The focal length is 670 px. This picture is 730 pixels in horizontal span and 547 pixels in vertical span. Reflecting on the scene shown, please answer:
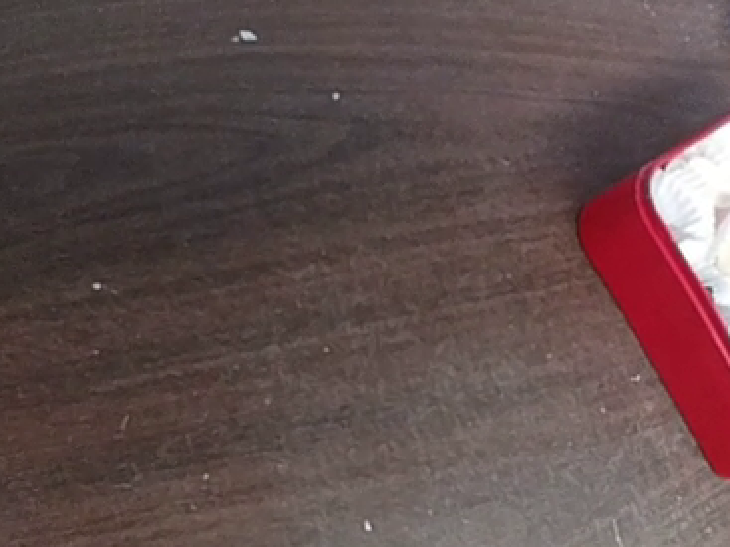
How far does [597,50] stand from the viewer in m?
0.38

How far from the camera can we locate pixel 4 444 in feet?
0.79

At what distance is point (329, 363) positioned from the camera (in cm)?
28.8

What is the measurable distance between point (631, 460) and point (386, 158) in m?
0.20

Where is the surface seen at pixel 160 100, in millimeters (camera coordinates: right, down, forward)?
(-96, -80, 296)

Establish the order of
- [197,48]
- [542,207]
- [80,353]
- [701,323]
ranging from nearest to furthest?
[80,353], [701,323], [197,48], [542,207]

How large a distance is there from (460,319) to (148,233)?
146mm

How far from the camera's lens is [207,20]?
31.3 cm

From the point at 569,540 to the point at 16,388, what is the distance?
10.19 inches

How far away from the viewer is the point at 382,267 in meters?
0.30

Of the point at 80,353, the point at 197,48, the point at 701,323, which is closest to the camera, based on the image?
the point at 80,353

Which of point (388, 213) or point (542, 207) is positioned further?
point (542, 207)

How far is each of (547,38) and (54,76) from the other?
0.889 feet

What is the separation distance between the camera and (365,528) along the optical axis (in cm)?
27.2

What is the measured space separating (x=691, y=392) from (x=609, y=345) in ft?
0.17

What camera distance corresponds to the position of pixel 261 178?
0.985 ft

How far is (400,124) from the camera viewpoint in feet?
1.07

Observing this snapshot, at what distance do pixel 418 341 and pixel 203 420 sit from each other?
4.00 inches

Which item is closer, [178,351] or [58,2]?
[178,351]

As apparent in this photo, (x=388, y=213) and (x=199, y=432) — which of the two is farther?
(x=388, y=213)

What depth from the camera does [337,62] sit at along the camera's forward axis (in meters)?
0.33

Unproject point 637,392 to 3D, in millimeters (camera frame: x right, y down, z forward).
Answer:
(141, 62, 325)

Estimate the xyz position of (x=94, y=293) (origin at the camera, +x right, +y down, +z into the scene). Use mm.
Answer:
(-114, 8, 268)
